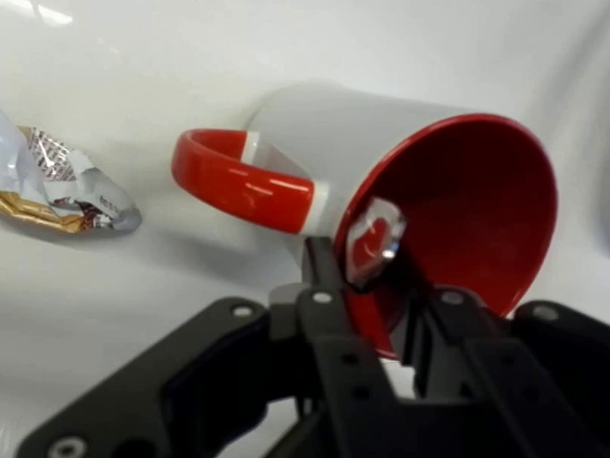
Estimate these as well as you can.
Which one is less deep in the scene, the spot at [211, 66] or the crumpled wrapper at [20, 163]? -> Looks like the crumpled wrapper at [20, 163].
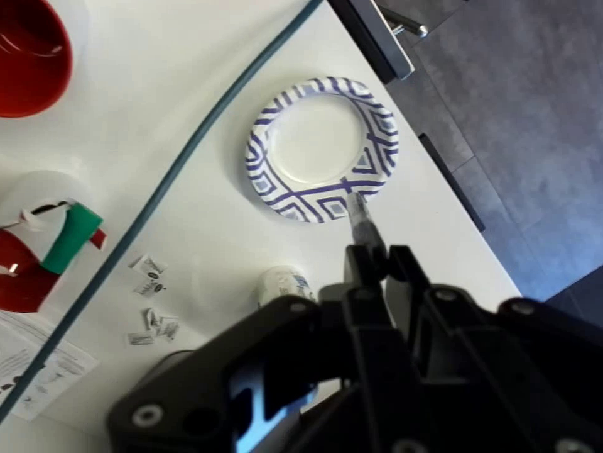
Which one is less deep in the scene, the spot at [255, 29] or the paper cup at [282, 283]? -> Looks like the spot at [255, 29].
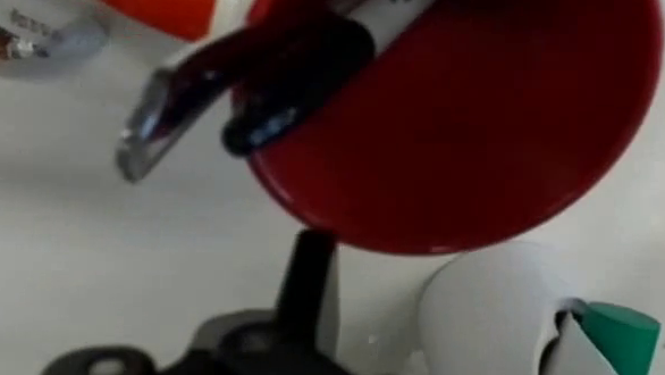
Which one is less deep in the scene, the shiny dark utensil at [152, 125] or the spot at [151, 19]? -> Looks like the shiny dark utensil at [152, 125].
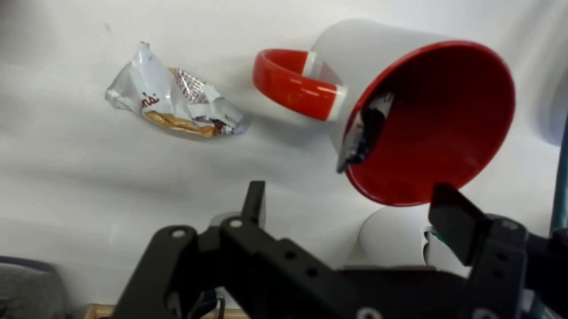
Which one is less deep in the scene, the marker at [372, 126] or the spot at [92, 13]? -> Looks like the marker at [372, 126].
